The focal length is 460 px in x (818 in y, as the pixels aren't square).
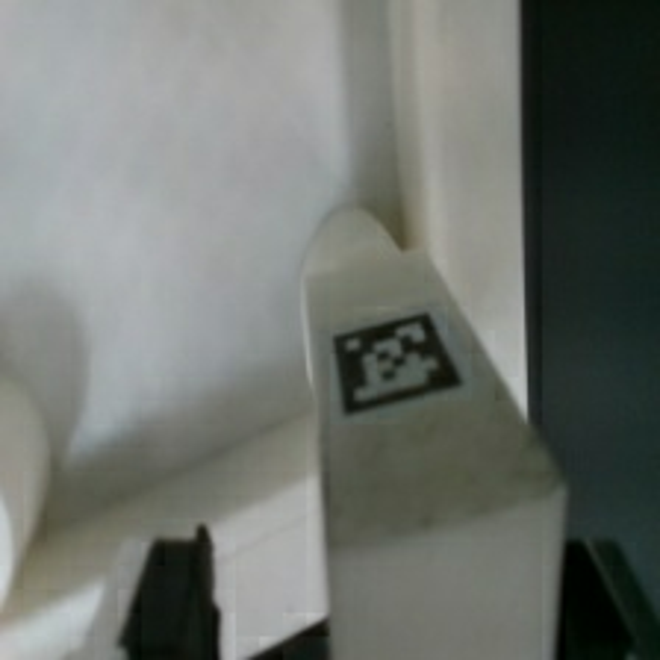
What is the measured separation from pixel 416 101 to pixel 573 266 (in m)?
0.08

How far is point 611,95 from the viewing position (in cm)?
15.6

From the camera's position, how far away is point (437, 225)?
0.416ft

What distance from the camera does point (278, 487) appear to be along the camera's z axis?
0.14m

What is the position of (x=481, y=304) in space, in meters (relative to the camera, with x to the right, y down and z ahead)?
(0.042, -0.003, 0.133)

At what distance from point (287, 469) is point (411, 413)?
7.4 cm

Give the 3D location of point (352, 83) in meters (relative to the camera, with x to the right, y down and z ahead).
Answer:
(0.005, -0.042, 0.144)

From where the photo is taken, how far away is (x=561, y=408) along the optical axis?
17.6 centimetres

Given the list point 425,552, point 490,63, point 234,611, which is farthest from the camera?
point 234,611

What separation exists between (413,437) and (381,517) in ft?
0.04

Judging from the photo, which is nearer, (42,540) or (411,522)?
(411,522)

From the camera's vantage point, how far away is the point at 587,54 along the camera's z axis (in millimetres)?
153

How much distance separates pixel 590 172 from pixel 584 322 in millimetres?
31

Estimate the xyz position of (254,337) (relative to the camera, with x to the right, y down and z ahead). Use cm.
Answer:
(-2.7, 0.2, 15.4)

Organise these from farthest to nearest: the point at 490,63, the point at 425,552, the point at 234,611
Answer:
the point at 234,611 > the point at 490,63 > the point at 425,552

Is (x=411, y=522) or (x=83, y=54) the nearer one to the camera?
(x=411, y=522)

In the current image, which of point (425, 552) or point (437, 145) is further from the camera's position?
point (437, 145)

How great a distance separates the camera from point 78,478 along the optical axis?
155 millimetres

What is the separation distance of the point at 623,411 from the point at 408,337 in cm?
13.4

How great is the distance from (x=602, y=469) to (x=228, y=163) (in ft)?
0.51

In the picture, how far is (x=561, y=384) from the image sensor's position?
0.17 m

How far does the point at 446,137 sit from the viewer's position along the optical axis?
123 mm

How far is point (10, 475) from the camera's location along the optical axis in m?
0.13
